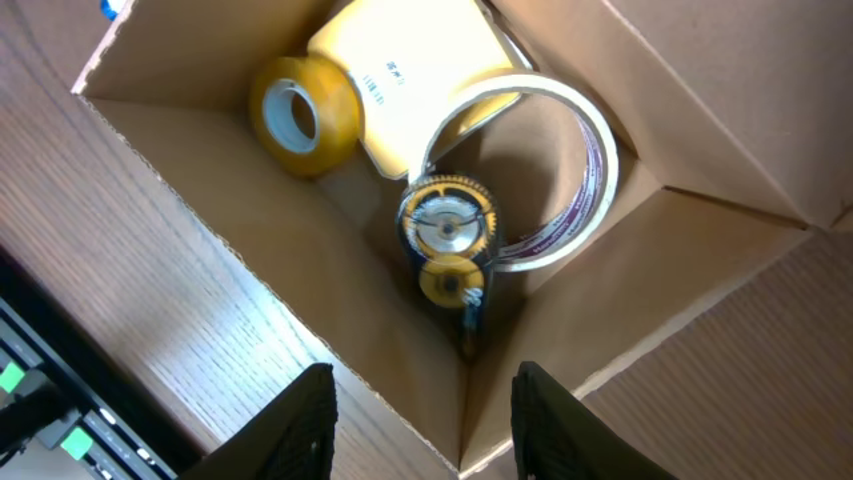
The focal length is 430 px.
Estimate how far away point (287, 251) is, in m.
0.173
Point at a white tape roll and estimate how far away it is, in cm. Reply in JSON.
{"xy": [561, 235], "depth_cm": 20.3}
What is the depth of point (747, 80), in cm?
11.5
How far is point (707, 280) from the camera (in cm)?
12.9
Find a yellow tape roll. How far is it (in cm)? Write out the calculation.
Position in the image: (309, 79)
Edge pixels: (279, 59), (332, 166)
Apparent span = √((332 - 279)² + (166 - 59)²) = 119 px
Physical span ≈ 5.5 cm
Depth = focal length · physical span / apparent span = 430 · 5.5 / 119 = 19.9 cm
